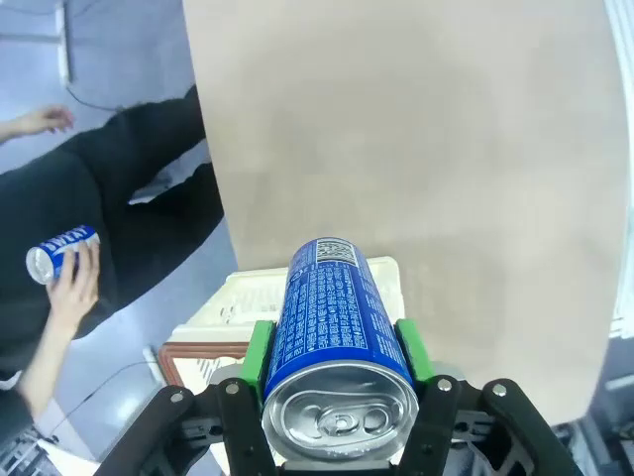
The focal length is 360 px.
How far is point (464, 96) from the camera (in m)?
0.39
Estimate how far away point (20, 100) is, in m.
1.48
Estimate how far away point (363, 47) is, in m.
0.40
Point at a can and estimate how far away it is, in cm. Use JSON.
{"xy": [342, 402], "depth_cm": 10.1}
